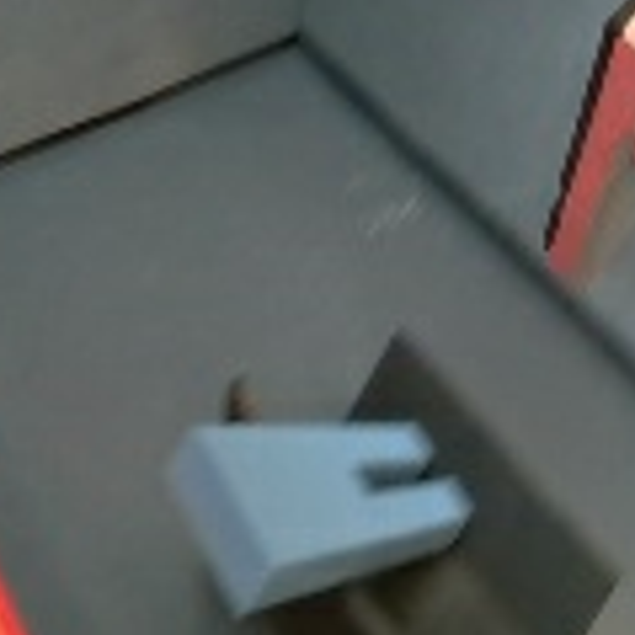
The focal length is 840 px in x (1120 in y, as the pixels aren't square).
Give the depth of the surface at [18, 386] relative to the camera.
a. 573 mm b. 376 mm
-> b
Report the depth value at the surface at [290, 509].
a. 130 mm b. 253 mm
-> b
Estimate the real-world distance between the surface at [18, 386] and the surface at [40, 424]. No need to be exact.
-> 19 mm
Which lies at the greater depth: the surface at [594, 152] or the surface at [392, 269]?
a. the surface at [594, 152] b. the surface at [392, 269]
-> b
